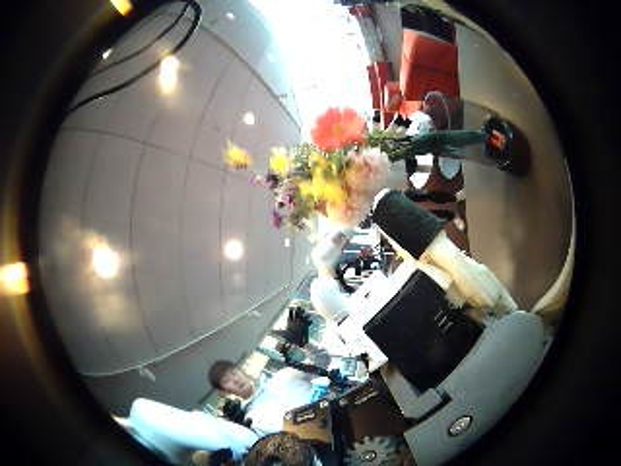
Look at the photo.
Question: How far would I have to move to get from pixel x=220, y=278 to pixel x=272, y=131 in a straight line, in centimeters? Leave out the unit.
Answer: 302.0

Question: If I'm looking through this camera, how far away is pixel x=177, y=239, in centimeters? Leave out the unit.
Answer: 129.3

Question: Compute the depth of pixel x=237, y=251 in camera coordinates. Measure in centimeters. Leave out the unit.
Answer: 221.3

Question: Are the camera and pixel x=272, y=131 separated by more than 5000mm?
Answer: no

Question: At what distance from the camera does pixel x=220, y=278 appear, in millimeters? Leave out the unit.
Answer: 1891

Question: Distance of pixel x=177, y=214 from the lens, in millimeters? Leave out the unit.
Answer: 1280

